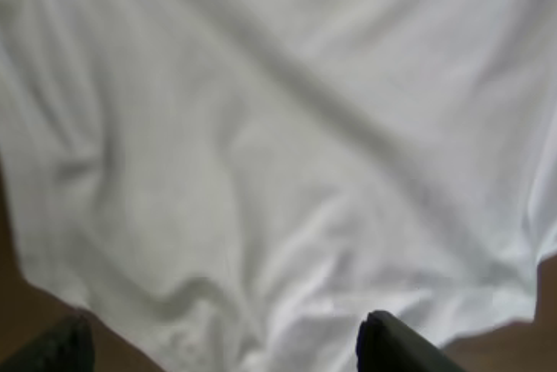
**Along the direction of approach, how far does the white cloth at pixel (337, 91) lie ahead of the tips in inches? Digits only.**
6.6

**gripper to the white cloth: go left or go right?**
right

